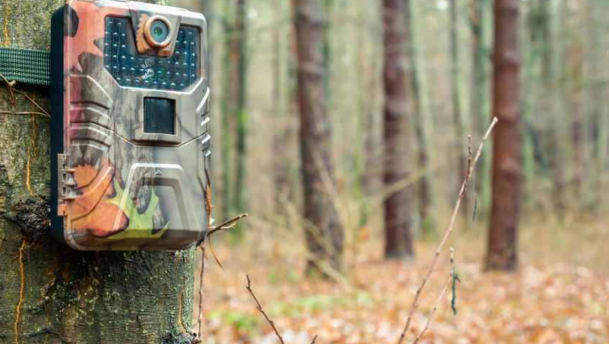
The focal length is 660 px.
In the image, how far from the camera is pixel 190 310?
4.41 ft

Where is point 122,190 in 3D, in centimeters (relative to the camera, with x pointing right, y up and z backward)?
(-30, -3, -106)

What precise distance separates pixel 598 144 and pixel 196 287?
85.6 ft

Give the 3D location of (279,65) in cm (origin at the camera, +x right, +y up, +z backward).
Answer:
(-90, 371, -2304)

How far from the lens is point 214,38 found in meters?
13.0

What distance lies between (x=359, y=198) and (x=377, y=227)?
8375 mm

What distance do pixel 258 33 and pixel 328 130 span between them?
700 centimetres

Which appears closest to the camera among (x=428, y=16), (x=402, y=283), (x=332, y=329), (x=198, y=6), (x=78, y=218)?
(x=78, y=218)

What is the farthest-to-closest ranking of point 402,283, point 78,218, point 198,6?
point 198,6 > point 402,283 > point 78,218

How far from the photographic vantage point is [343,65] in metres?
22.6

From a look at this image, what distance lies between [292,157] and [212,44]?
3655 millimetres

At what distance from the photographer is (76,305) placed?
3.73 feet

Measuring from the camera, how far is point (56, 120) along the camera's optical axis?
1.09 metres

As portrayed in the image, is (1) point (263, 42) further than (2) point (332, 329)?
Yes

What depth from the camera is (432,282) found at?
820 centimetres

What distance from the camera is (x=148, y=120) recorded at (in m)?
1.10

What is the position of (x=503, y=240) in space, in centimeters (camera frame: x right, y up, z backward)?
(280, -96, -951)

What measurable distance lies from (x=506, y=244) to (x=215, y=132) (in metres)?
10.6

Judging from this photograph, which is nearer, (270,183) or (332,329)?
(332,329)

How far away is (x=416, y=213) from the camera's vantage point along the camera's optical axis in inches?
820

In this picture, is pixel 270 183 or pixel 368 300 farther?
pixel 270 183

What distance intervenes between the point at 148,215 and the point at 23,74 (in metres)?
0.34

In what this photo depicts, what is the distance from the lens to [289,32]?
718 inches
